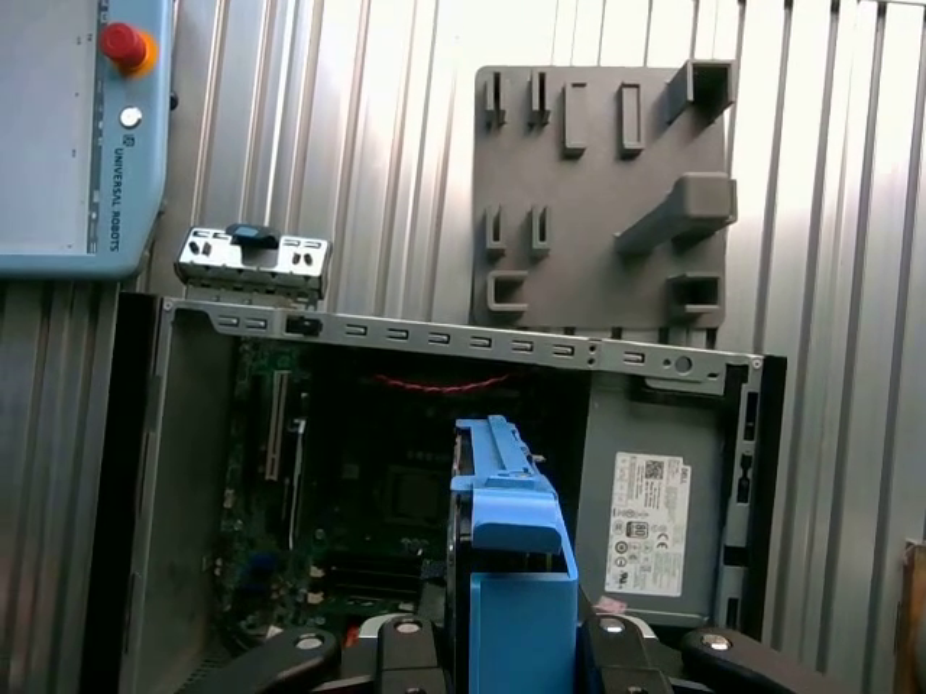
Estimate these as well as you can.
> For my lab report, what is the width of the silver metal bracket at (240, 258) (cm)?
4.0
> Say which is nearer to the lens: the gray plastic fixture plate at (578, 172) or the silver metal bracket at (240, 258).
silver metal bracket
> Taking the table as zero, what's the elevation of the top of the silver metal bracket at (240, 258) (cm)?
14.1
